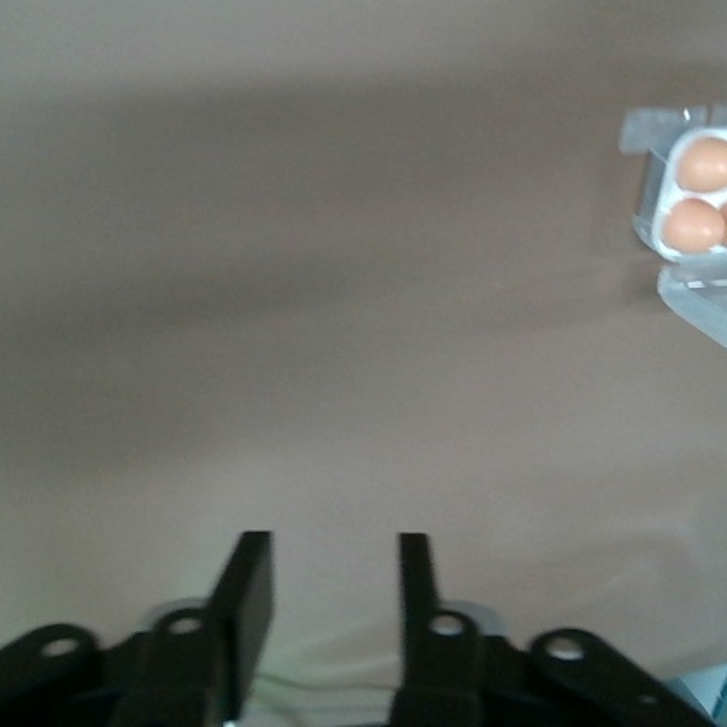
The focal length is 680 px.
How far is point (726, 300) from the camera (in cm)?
49.7
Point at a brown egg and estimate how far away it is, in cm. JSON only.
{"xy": [694, 222], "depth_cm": 48.6}
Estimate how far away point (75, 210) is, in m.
0.423
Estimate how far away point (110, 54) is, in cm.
38.7
